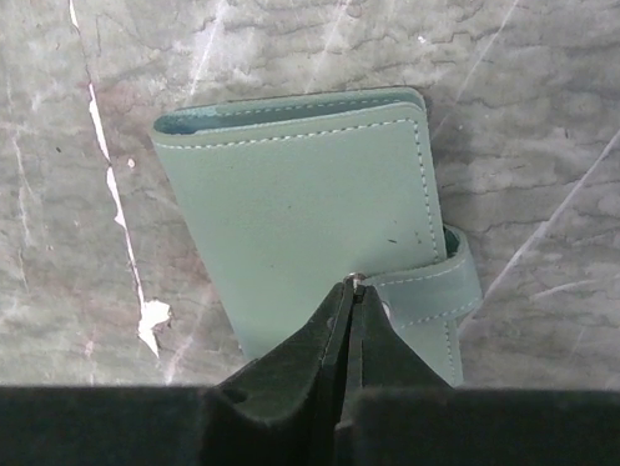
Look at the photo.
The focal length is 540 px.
Input: Work out how far the point at (x=312, y=336) is from the point at (x=291, y=34). I need it in mm. Just the number.
Output: 78
Input: The point at (x=530, y=320) nearer to the lens than the point at (x=130, y=366)? Return a boolean.
Output: True
Input: please estimate depth for the point at (x=291, y=34)
I need it in mm. Just the number.
Output: 138
Input: Quick one: depth of the point at (x=6, y=319) (mm)? Just the number.
Output: 249
Input: Does the gap between the lens and the point at (x=312, y=336) exceed 43mm? Return a boolean.
Output: True
